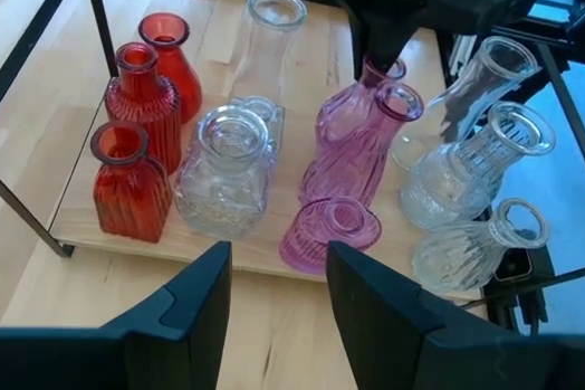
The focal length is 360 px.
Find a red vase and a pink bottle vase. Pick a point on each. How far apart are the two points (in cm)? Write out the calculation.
Red vase: at (163, 28), depth ~ 31.3 cm
Pink bottle vase: at (344, 173), depth ~ 31.2 cm
Offset across the image ~ 20.1 cm
Depth offset = 31.3 - 31.2 = 0.1 cm
Distance = sqrt(offset across the image**2 + depth offset**2) = sqrt(20.1**2 + 0.1**2) = 20.1 cm
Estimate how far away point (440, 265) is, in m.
0.327
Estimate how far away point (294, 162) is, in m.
0.387
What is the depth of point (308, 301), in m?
0.363
